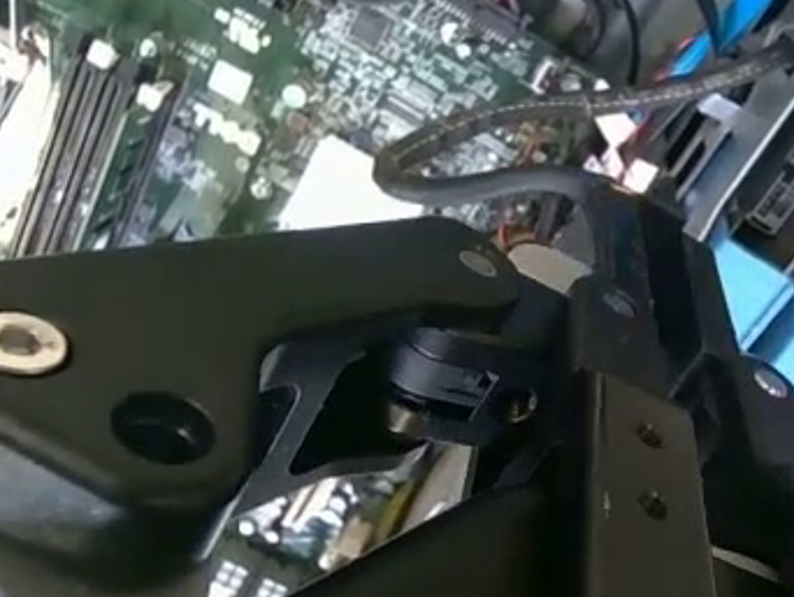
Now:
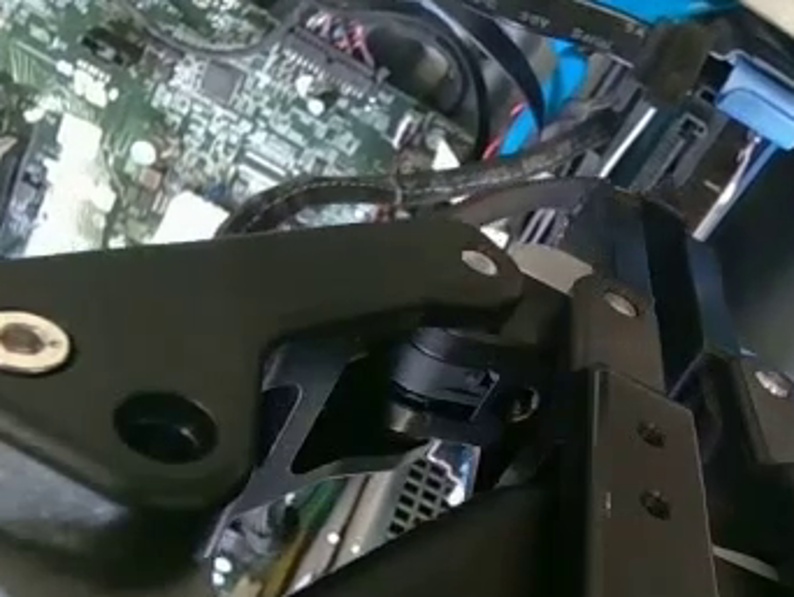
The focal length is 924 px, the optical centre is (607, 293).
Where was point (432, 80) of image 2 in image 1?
[566, 29]
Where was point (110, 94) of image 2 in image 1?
[262, 40]
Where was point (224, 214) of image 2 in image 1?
[366, 158]
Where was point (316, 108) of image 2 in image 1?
[463, 52]
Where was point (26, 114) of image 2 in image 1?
[184, 59]
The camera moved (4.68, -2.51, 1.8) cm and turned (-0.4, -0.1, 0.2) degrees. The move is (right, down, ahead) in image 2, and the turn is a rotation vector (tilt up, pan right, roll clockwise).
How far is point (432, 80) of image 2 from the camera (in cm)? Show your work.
Same point in image 1: (566, 29)
Lens distortion: small
Corrected for the turn = (566, 29) rotated by (0.4, 0.1, -0.2) degrees = (567, 22)
Parallax in x = 567 - 432 = 135 px
Pixels from centre = 567 - 607 = -40 px
Depth = (focal length * move right - pixels from centre * move ahead) / parallax = (924 * 4.68 - (-40) * 1.8) / 135 = (4324.32 - (-72)) / 135 = 4396.32 / 135 = 32.6 cm
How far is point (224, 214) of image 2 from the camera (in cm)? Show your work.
Same point in image 1: (366, 158)
Lens distortion: small
Corrected for the turn = (366, 158) rotated by (0.4, 0.1, -0.2) degrees = (367, 152)
Parallax in x = 367 - 224 = 143 px
Pixels from centre = 367 - 607 = -240 px
Depth = (focal length * move right - pixels from centre * move ahead) / parallax = (924 * 4.68 - (-240) * 1.8) / 143 = (4324.32 - (-432)) / 143 = 4756.32 / 143 = 33.3 cm
